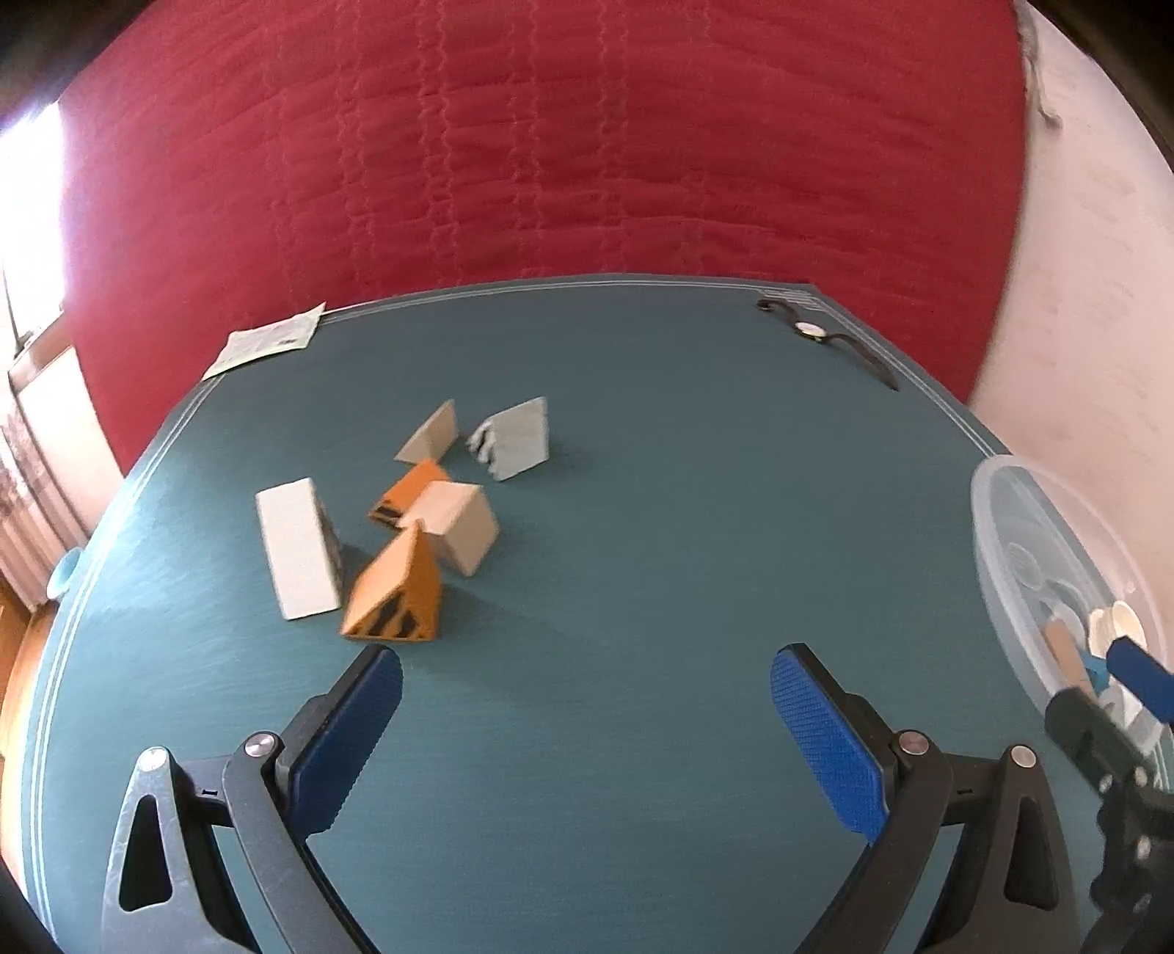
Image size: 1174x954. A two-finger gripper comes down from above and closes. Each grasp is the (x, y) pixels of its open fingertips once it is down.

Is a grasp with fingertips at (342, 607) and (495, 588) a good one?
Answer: No

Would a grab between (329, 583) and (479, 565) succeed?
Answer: No

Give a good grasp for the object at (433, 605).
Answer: [[400, 674], [430, 536]]

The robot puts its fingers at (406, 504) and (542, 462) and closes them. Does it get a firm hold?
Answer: No

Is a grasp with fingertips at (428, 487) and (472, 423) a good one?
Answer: No

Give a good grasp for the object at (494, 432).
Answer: [[447, 470], [571, 429]]

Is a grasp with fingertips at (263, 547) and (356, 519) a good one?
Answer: Yes

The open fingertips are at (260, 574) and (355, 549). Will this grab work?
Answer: Yes

